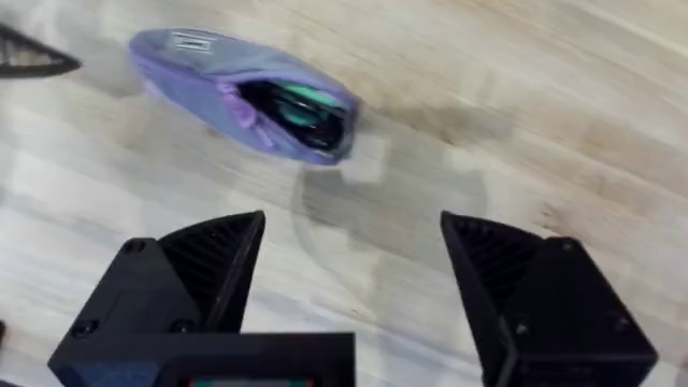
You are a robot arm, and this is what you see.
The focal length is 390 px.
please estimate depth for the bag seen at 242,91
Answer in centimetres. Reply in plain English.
The distance between the lens and the bag seen at 242,91 is 33.6 centimetres.
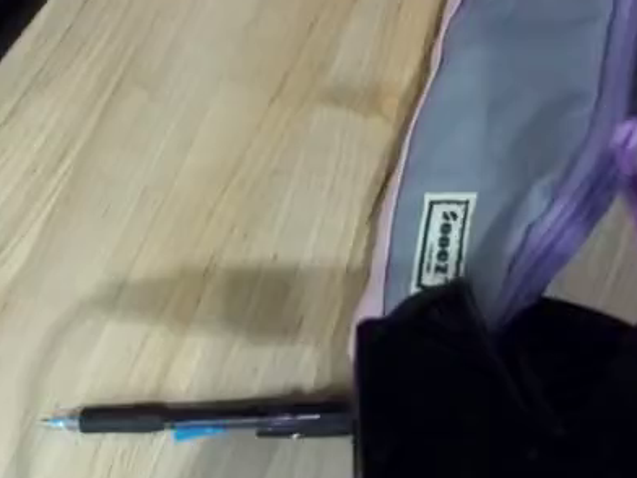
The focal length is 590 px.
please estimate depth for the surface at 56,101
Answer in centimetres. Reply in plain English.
The distance between the lens and the surface at 56,101 is 28.9 centimetres.
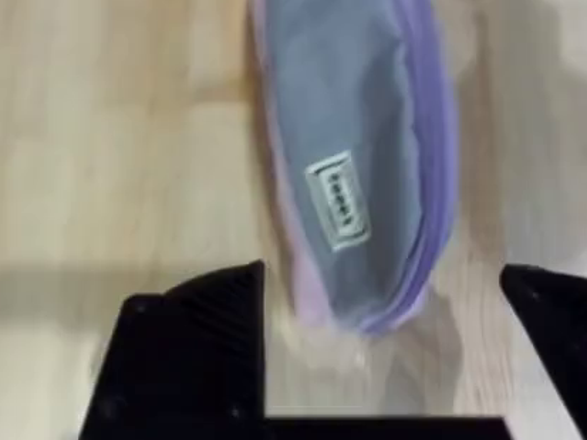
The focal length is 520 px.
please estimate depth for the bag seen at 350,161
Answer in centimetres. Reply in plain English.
The distance between the lens and the bag seen at 350,161 is 21.8 centimetres.
